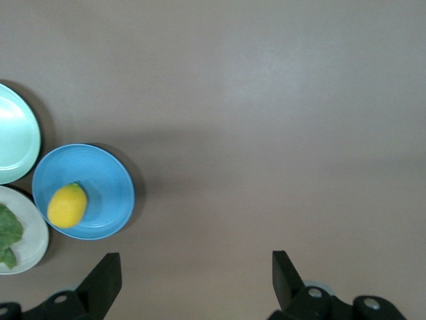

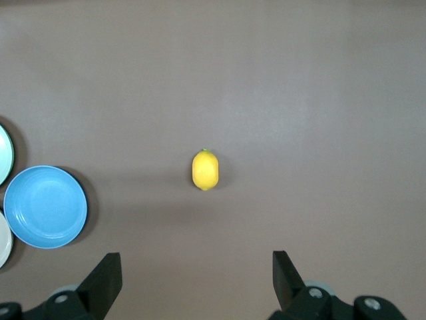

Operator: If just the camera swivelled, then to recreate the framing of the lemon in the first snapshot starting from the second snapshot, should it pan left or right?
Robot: Right
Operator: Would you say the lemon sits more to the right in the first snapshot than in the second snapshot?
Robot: No
